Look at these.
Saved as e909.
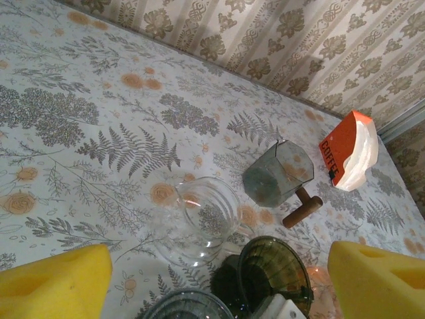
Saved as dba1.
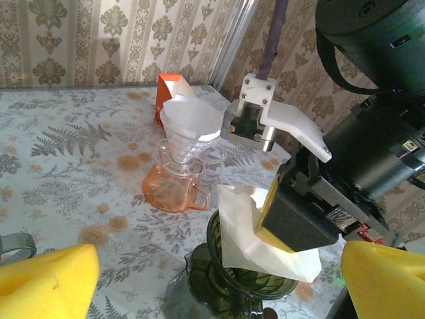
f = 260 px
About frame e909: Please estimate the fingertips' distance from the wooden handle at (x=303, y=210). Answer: 35.4 centimeters
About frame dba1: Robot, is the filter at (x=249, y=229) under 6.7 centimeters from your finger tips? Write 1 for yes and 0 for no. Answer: 0
